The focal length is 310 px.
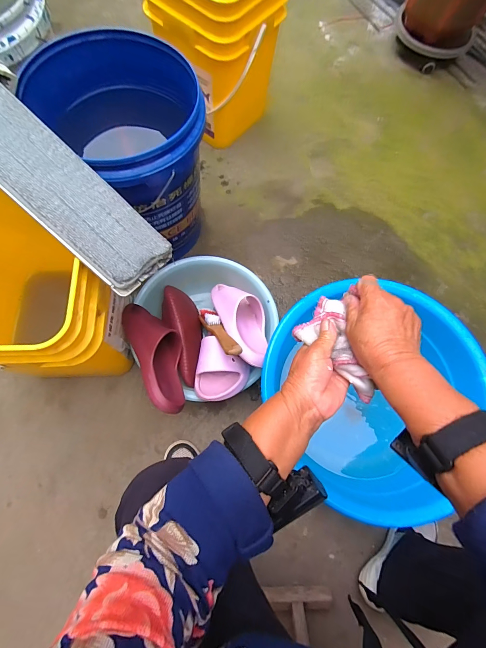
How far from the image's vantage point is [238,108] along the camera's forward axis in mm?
873

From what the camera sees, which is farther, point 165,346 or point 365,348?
point 165,346

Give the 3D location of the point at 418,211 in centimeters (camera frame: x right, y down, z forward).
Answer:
(51.7, -33.2, 91.1)

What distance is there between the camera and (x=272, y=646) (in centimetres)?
22.9

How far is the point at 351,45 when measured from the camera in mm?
1089

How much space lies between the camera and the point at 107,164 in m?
0.48

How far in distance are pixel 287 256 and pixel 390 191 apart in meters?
0.38

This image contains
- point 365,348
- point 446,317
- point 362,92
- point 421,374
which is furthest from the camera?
point 362,92

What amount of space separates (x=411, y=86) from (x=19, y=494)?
1.60 meters

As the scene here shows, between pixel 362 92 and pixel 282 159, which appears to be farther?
pixel 362 92

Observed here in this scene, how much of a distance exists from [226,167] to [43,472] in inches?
36.21

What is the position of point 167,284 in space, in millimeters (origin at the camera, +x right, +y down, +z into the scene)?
(-176, -92, 724)

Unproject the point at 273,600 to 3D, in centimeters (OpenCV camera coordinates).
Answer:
(6.0, 53.9, 60.0)

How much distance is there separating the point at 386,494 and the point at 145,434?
0.51m

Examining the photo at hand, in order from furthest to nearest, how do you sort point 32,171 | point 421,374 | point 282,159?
1. point 282,159
2. point 32,171
3. point 421,374

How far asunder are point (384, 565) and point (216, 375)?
48.6cm

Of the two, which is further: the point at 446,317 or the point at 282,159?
the point at 282,159

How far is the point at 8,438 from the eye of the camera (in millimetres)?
685

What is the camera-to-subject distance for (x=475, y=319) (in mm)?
839

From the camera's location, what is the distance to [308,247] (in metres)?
0.87

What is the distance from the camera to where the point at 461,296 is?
2.791 ft

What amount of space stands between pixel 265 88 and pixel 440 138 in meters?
0.59

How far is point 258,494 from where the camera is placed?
0.28 meters
